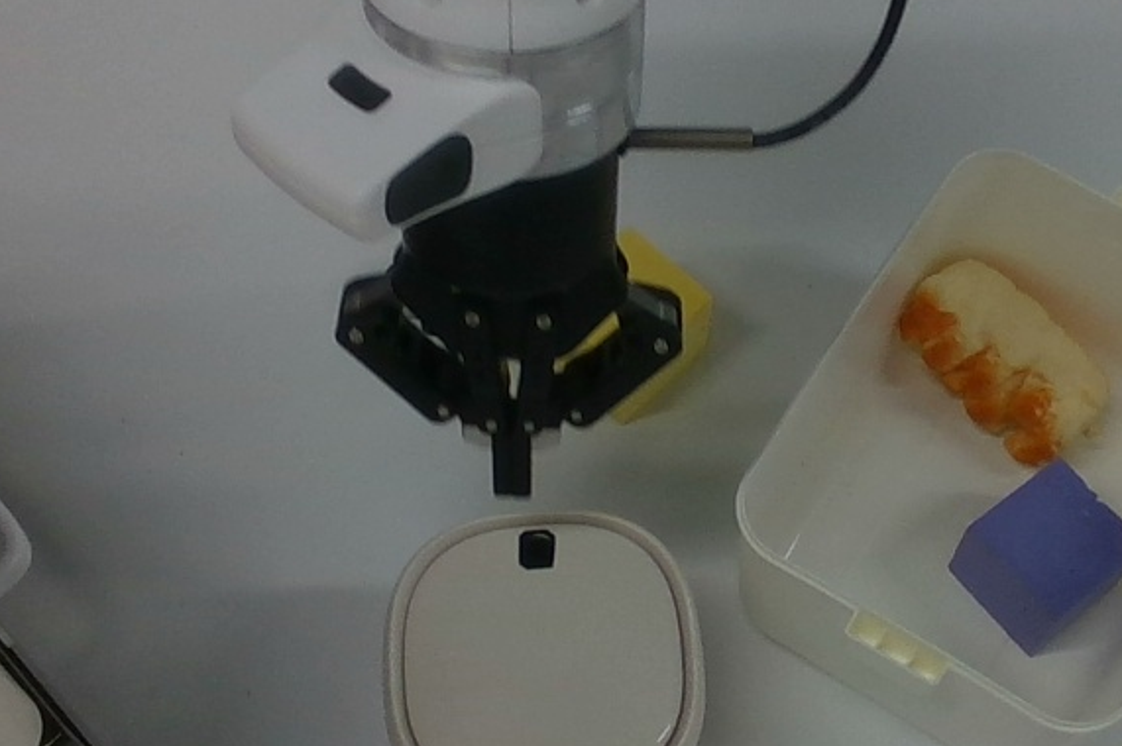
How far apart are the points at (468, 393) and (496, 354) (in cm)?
1.9
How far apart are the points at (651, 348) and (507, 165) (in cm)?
12.3
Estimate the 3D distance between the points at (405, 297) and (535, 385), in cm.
5.8
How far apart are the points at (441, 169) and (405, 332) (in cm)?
14.2
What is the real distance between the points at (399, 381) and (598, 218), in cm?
11.3
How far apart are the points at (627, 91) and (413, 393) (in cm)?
16.2
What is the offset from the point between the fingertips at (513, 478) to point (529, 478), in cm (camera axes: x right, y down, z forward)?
0.7, 0.0, -1.0
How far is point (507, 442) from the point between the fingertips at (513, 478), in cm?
3.2
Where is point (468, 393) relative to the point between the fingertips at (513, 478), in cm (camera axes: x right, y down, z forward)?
-1.3, -3.3, -5.8
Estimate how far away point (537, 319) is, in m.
0.61
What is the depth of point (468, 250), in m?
0.57
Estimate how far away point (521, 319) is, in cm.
62.4
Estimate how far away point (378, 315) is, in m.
0.63
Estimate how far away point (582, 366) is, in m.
0.67
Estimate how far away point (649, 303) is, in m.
0.63
